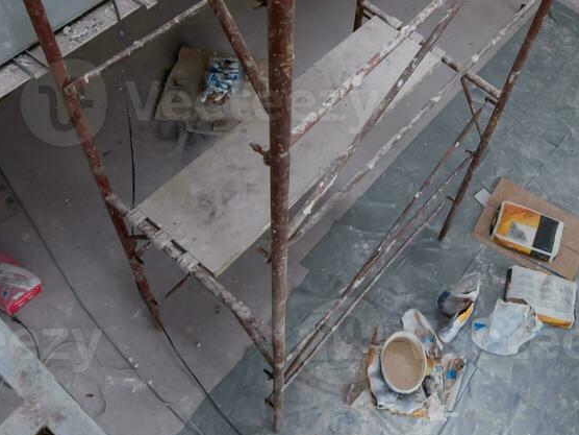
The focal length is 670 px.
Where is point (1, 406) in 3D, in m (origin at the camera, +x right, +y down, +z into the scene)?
(-1.40, 0.92, 3.86)

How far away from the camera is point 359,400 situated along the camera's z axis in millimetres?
3815

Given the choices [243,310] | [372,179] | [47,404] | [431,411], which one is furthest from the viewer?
[372,179]

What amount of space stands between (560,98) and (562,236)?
1252mm

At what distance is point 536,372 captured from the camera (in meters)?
3.88

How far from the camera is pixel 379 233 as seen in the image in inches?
170

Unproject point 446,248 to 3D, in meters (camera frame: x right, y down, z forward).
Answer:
(1.04, 0.20, 4.30)

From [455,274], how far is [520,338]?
1.83ft

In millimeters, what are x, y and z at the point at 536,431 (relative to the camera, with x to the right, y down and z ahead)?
(1402, 1186, 3719)

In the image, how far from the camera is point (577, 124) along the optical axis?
4.76m

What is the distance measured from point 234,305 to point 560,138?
9.75 feet

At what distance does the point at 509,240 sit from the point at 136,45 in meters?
2.62

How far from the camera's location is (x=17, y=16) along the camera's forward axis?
2.92 meters

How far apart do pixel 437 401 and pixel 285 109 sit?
2.63 metres

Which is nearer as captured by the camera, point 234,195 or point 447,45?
point 234,195

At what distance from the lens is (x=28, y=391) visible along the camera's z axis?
2.12 m

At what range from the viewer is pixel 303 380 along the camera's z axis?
3.88m

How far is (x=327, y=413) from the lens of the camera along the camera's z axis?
380cm

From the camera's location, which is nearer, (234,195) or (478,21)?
(234,195)

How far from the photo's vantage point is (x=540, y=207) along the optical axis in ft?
14.5

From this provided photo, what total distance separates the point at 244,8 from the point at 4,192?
2.17 meters

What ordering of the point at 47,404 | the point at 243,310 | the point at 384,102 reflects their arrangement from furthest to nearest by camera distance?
the point at 243,310, the point at 384,102, the point at 47,404
